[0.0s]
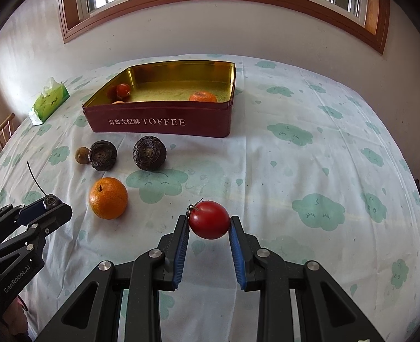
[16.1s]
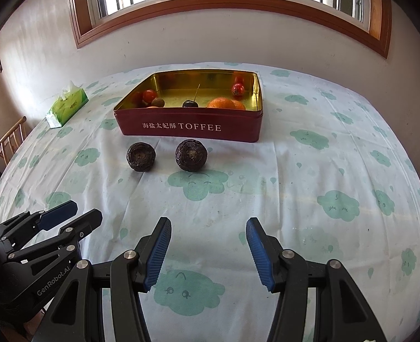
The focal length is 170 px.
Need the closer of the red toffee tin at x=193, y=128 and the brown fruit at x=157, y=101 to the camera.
red toffee tin
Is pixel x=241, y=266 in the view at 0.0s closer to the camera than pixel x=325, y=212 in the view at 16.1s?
Yes
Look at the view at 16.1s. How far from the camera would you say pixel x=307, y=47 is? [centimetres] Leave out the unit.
44.9
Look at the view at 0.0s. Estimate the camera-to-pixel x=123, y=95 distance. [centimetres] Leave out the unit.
28.9
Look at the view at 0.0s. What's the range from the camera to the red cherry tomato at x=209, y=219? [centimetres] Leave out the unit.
10.6
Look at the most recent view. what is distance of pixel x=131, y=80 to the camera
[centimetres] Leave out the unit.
47.2
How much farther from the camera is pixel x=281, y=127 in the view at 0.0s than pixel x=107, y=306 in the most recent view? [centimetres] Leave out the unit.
12.8
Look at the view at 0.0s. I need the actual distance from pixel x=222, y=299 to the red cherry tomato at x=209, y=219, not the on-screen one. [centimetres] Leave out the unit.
7.2
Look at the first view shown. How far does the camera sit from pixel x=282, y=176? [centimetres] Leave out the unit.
17.9
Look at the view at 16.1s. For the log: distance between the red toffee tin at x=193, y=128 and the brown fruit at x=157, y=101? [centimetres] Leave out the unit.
12.0
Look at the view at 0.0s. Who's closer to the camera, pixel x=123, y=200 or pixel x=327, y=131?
pixel x=123, y=200
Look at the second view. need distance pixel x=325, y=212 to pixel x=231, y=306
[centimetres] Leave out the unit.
14.4
